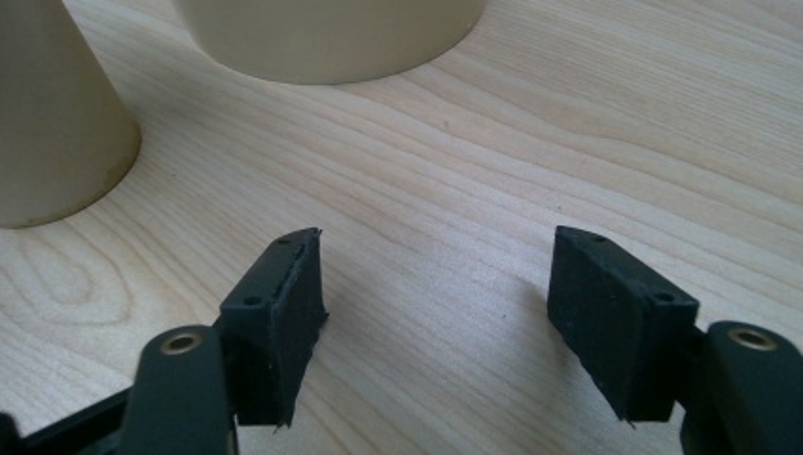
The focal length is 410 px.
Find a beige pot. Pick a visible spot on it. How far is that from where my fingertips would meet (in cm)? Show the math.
Where the fingertips would meet: pixel (433, 251), depth ≈ 11.2 cm
Beige pot: pixel (302, 42), depth ≈ 13.6 cm
Forward = object depth - fingertip depth = 13.6 - 11.2 = 2.4 cm
Right of the fingertips ≈ -4.2 cm
Down from the fingertips ≈ -6.8 cm
Straight-line distance = √(forward² + right² + down²) = √(2.4² + (-4.2)² + (-6.8)²) = 8.3 cm
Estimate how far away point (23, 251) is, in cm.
11.6
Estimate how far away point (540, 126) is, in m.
0.141
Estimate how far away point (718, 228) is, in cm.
12.0
